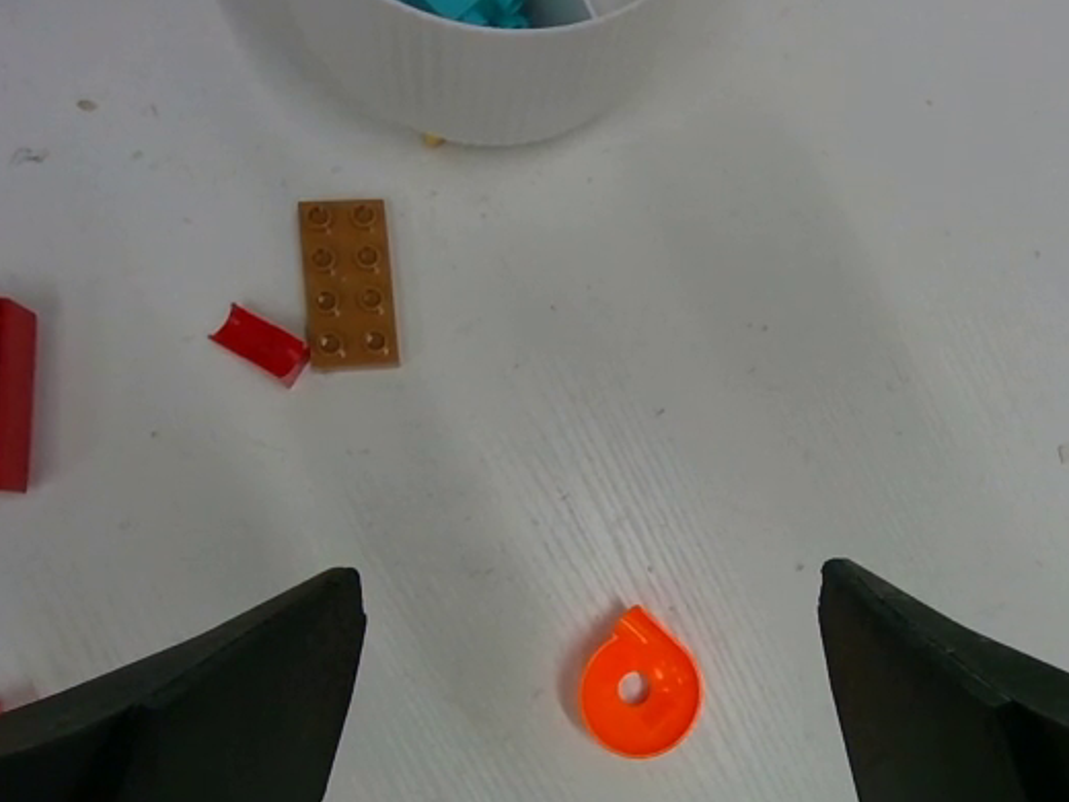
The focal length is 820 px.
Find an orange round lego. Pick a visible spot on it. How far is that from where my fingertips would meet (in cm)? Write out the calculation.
Where the fingertips would meet: at (590, 584), depth ≈ 14.9 cm
Orange round lego: at (640, 694), depth ≈ 31.2 cm
Forward = object depth - fingertip depth = 31.2 - 14.9 = 16.3 cm
Right of the fingertips ≈ 1.3 cm
Down from the fingertips ≈ 6.3 cm
Total distance = √(forward² + right² + down²) = √(16.3² + 1.3² + 6.3²) = 17.5 cm
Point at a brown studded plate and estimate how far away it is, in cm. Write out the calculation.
Pixel: (342, 235)
Opposite edges: (342, 203), (355, 367)
Apparent size = √((355 - 342)² + (367 - 203)²) = 165 px
True size ≈ 6.3 cm
Depth = focal length · true size / apparent size = 820 · 6.3 / 165 = 31.3 cm
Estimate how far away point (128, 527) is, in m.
0.287
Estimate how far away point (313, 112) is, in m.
0.312
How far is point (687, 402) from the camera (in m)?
0.335
